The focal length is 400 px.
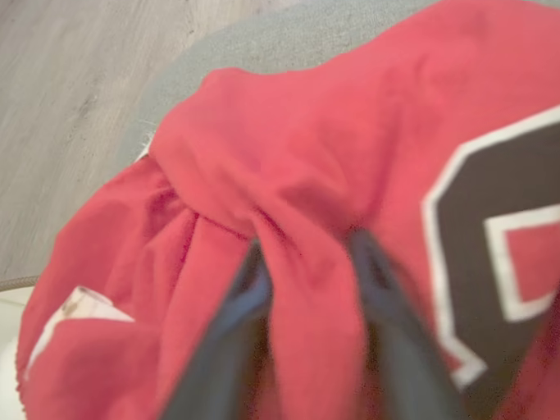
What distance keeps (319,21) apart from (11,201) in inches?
33.22

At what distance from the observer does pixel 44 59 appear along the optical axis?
1096 mm

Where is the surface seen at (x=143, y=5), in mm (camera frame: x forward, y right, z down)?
(1078, -358, -541)

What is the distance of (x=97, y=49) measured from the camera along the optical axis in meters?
1.04

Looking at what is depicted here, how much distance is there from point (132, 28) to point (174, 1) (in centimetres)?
12.7

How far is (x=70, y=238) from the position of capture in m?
0.16

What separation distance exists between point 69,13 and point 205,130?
1.31 metres

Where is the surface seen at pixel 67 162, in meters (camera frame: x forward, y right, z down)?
(0.865, -0.440, -0.100)

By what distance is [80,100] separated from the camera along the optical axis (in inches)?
37.56

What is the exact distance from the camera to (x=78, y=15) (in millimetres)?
1159

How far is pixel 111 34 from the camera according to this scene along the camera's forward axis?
3.464 feet

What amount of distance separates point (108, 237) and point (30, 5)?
58.88 inches

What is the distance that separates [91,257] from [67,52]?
1.13m

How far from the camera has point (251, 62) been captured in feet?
0.81

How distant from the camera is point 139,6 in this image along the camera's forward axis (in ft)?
3.55

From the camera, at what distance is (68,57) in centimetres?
106.9

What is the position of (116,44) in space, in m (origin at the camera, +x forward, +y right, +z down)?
(1.024, -0.406, -0.412)
